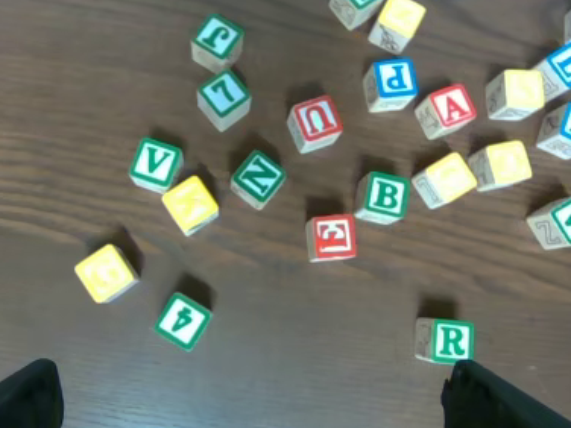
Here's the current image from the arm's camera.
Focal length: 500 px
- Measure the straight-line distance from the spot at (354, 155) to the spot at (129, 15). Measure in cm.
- 21.5 cm
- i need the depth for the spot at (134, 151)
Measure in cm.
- 37.6 cm
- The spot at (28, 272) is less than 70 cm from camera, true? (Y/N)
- Y
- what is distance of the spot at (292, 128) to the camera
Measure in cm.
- 38.3 cm
